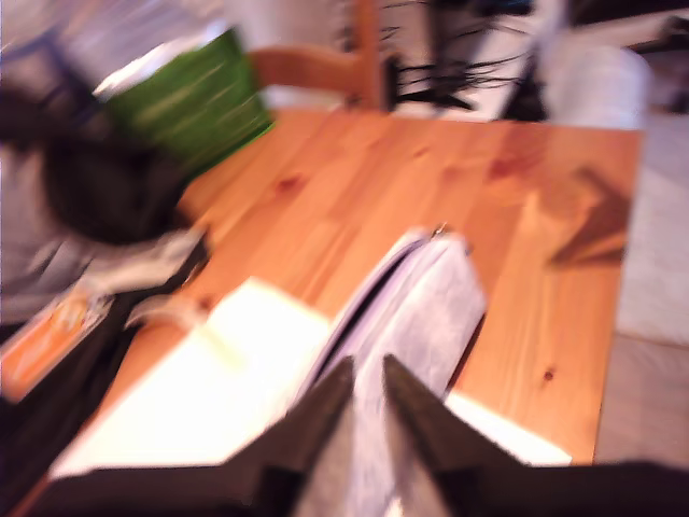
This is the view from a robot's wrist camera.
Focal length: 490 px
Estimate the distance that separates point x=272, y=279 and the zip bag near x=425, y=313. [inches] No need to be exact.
8 inches

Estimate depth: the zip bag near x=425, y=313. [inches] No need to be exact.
12 inches

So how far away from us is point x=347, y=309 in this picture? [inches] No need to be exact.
12 inches

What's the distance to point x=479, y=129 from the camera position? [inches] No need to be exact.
22 inches

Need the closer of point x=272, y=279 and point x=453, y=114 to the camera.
Point x=272, y=279

